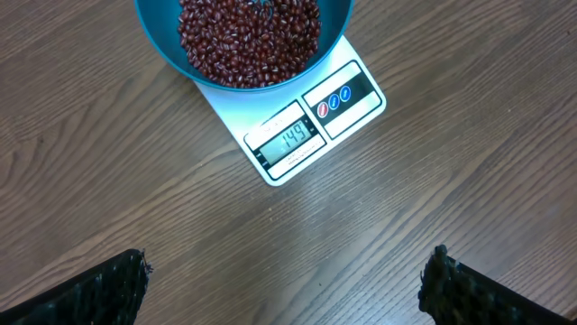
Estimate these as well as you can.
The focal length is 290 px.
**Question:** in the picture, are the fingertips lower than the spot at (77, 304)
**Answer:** No.

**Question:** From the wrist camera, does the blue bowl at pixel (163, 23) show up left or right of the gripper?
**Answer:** For the blue bowl, it's left.

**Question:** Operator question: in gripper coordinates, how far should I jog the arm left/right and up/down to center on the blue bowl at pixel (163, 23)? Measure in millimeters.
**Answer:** Move 107 millimetres left and 71 millimetres up.

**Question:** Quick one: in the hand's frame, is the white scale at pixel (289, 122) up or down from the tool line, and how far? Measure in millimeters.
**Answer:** Move the gripper 22 millimetres down.

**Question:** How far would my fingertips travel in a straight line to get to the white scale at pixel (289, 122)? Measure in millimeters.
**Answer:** Around 218 millimetres to the white scale.

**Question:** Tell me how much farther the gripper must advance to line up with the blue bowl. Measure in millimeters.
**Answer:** 204 millimetres more.

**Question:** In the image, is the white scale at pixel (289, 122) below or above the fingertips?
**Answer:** In the image, the white scale at pixel (289, 122) is above the fingertips.

